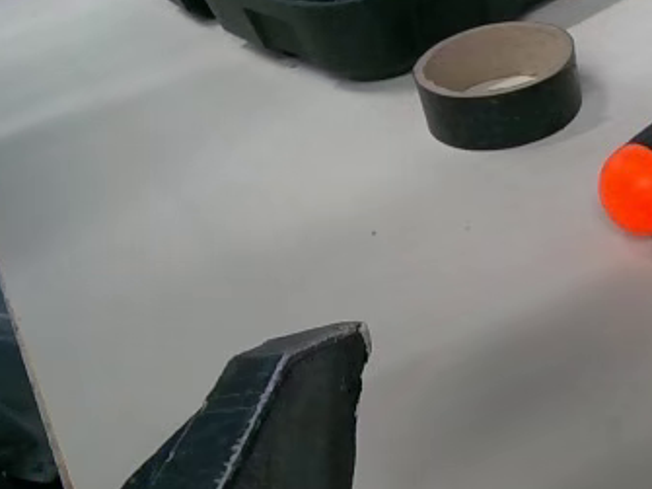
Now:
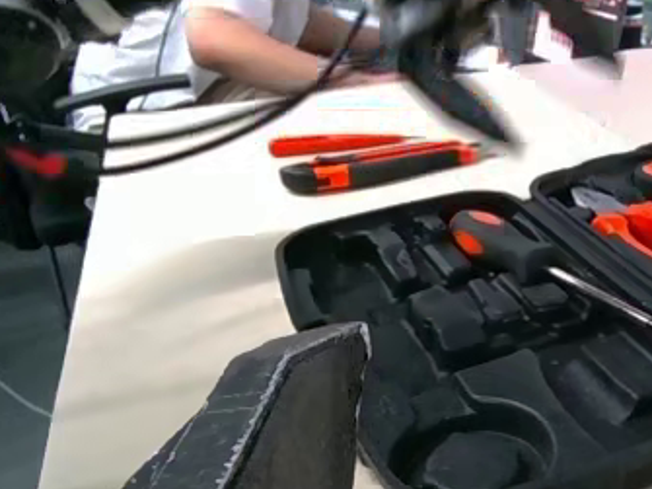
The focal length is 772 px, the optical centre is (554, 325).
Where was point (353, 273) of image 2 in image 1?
out of view
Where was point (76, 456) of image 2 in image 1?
out of view
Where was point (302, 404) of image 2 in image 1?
on the gripper
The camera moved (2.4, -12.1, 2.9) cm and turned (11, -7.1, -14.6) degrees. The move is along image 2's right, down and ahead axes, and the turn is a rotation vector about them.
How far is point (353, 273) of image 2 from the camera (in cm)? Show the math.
In image 1: out of view, so can't triangulate
Depth by eye ≈ 41.5 cm
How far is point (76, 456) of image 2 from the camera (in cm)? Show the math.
In image 1: out of view, so can't triangulate
Depth by eye ≈ 31.2 cm
